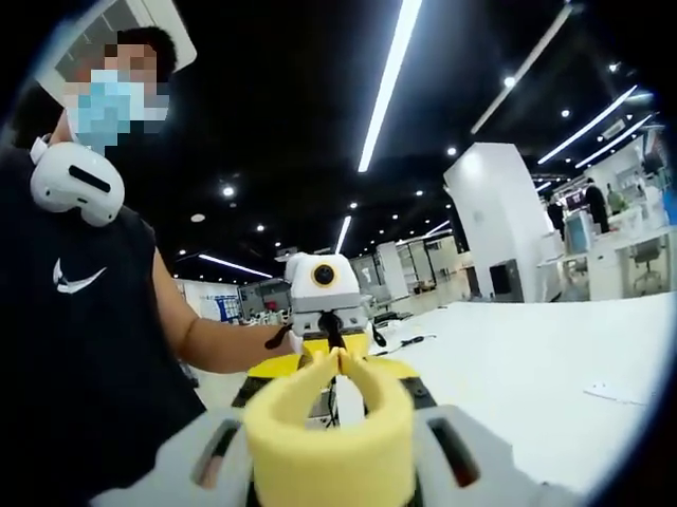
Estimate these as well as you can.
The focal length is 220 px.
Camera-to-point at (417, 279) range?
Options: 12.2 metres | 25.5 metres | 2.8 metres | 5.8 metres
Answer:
5.8 metres
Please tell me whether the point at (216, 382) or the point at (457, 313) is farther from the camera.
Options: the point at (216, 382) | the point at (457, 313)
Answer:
the point at (216, 382)
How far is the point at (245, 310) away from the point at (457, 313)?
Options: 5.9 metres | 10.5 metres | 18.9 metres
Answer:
5.9 metres
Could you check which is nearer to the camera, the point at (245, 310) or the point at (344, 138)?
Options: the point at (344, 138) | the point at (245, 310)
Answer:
the point at (344, 138)
